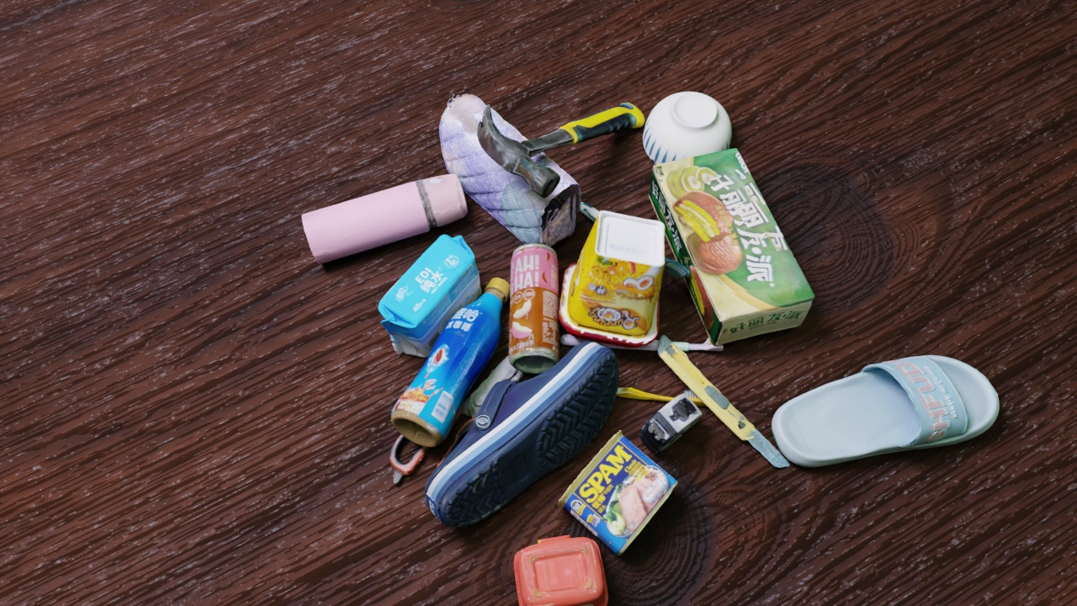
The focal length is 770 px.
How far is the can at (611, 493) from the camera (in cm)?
81.2
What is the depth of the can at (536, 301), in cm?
90.0
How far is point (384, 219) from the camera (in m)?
0.941
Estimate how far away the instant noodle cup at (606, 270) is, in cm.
86.9
